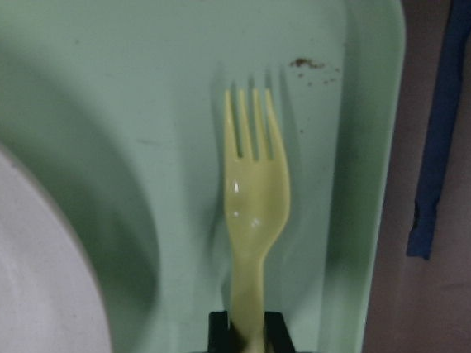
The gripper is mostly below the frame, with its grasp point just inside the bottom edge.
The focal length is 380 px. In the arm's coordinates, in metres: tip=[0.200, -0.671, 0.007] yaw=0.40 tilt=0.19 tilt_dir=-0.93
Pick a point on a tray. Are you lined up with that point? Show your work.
Tray: at (101, 91)
Going straight down, the gripper lands at: (246, 337)
Offset right in the image ~ -0.050 m
Offset up in the image ~ 0.100 m
Image right, in the arm's axes = (cos(yaw), sin(yaw)) = (cos(0.40), sin(0.40)) = (0.921, 0.389)
Image up, in the arm's axes = (-sin(yaw), cos(yaw)) = (-0.389, 0.921)
Move = offset right * image right + offset up * image up = -0.050 * (0.921, 0.389) + 0.100 * (-0.389, 0.921) = (-0.085, 0.073) m
New position = tip + move = (0.200, -0.671) + (-0.085, 0.073) = (0.115, -0.598) m
Length of the move = sqrt((-0.085)**2 + 0.073**2) = 0.112 m
Lined up (within 0.02 m)? 0.112 >= 0.02, so no
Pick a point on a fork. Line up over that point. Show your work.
Fork: at (257, 174)
Going straight down, the gripper lands at: (246, 337)
Offset right in the image ~ 0.003 m
Offset up in the image ~ 0.071 m
Image right, in the arm's axes = (cos(yaw), sin(yaw)) = (cos(0.40), sin(0.40)) = (0.921, 0.389)
Image up, in the arm's axes = (-sin(yaw), cos(yaw)) = (-0.389, 0.921)
Move = offset right * image right + offset up * image up = 0.003 * (0.921, 0.389) + 0.071 * (-0.389, 0.921) = (-0.025, 0.067) m
New position = tip + move = (0.200, -0.671) + (-0.025, 0.067) = (0.175, -0.604) m
Length of the move = sqrt((-0.025)**2 + 0.067**2) = 0.072 m
Already lined up (within 0.02 m)? 0.072 >= 0.02, so no
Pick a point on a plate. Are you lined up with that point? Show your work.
Plate: at (30, 332)
Going straight down, the gripper lands at: (246, 337)
Offset right in the image ~ -0.089 m
Offset up in the image ~ 0.004 m
Image right, in the arm's axes = (cos(yaw), sin(yaw)) = (cos(0.40), sin(0.40)) = (0.921, 0.389)
Image up, in the arm's axes = (-sin(yaw), cos(yaw)) = (-0.389, 0.921)
Move = offset right * image right + offset up * image up = -0.089 * (0.921, 0.389) + 0.004 * (-0.389, 0.921) = (-0.084, -0.031) m
New position = tip + move = (0.200, -0.671) + (-0.084, -0.031) = (0.116, -0.702) m
Length of the move = sqrt((-0.084)**2 + (-0.031)**2) = 0.090 m
Lined up (within 0.02 m)? 0.090 >= 0.02, so no
